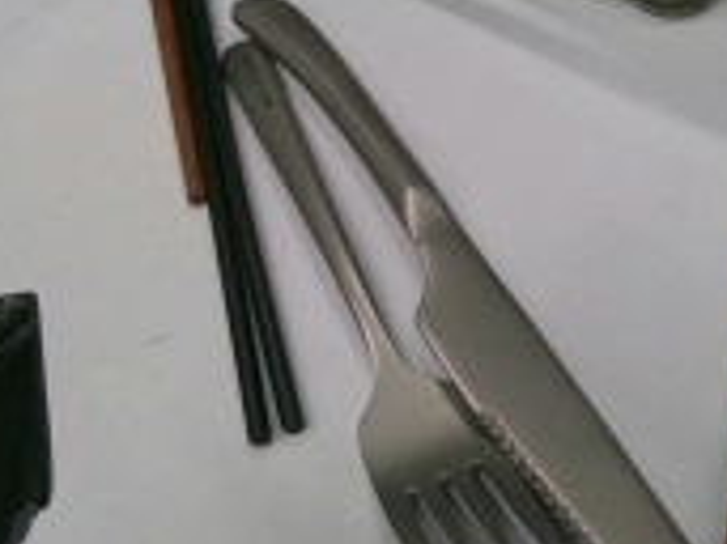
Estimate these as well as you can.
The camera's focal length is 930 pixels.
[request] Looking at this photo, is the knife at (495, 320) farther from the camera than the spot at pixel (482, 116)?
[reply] No.
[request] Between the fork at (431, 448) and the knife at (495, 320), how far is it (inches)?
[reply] Close to 1.2 inches.
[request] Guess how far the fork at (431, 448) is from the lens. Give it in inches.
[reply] It's 6.6 inches away.
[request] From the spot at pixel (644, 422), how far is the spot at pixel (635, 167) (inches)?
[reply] approx 2.6 inches
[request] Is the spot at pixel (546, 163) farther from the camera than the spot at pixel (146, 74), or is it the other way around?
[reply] The spot at pixel (146, 74) is further.
